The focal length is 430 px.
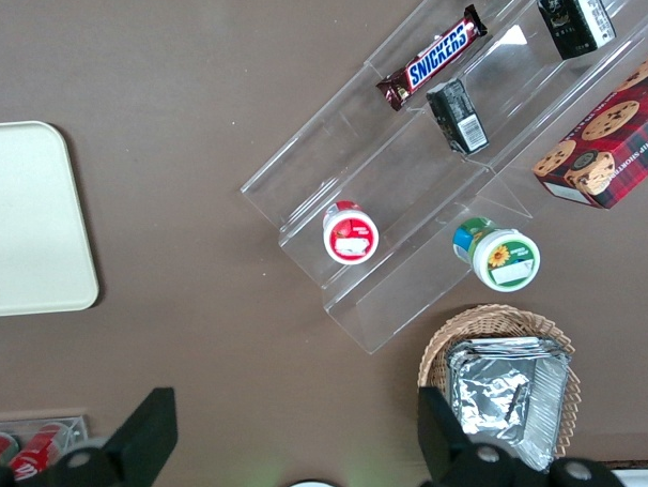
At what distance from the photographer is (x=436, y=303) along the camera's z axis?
0.618 metres

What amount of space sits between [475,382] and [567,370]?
12.1 cm

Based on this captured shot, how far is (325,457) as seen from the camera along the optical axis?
680mm

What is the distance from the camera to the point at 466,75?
0.523 meters

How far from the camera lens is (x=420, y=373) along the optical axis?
0.610 m

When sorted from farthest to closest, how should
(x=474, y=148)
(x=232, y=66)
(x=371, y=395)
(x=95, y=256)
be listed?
(x=371, y=395)
(x=95, y=256)
(x=232, y=66)
(x=474, y=148)

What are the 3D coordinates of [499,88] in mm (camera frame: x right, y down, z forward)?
(220, -194, 533)

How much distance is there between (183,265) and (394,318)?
0.964 ft

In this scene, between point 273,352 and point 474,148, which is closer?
point 474,148

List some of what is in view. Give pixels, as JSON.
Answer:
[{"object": "tray", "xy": [27, 221]}]

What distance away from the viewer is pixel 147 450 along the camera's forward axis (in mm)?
120

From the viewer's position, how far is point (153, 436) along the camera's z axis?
123 mm

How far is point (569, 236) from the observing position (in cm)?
59.5

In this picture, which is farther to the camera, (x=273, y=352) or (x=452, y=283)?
(x=273, y=352)

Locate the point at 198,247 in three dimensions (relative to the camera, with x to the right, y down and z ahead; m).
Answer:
(-0.171, 0.006, 0.579)

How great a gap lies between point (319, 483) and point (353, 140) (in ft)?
1.780

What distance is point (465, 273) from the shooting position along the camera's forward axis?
526 mm

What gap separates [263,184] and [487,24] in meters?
0.329
